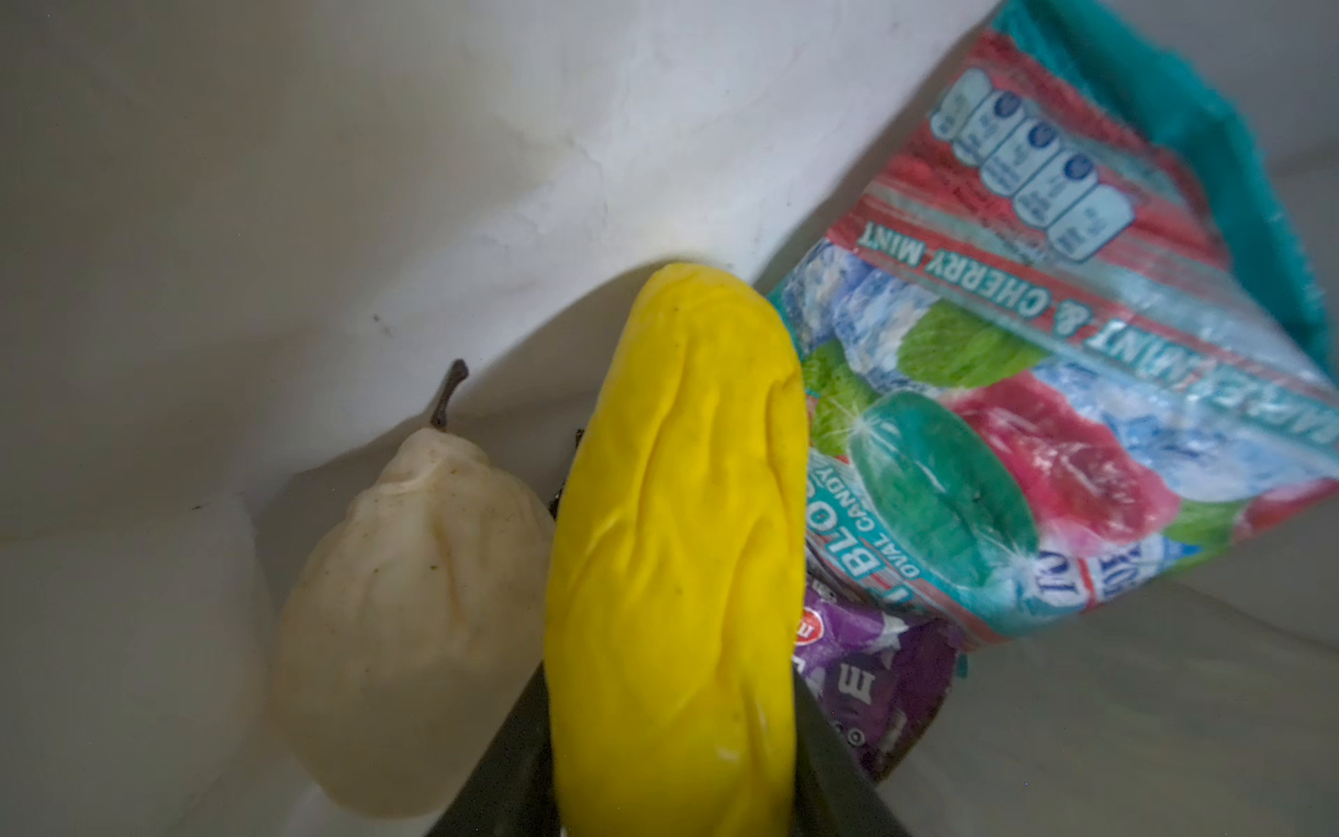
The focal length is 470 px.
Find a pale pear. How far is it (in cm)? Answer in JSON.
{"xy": [405, 630], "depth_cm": 10.3}
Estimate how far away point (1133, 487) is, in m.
0.091
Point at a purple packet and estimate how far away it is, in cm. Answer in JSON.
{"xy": [877, 674], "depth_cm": 12.8}
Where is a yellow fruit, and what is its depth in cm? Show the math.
Pixel: (674, 543)
Endpoints: (554, 546), (804, 559)
Span in the image = sqrt((804 - 554)^2 + (559 - 546)^2) = 250 px
Physical span ≈ 4.0 cm
Depth = focal length * physical span / span in the image = 470 * 4.0 / 250 = 7.5 cm
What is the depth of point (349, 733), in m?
0.099
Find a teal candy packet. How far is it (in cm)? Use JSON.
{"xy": [1015, 434], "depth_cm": 9.7}
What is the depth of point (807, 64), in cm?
8.4
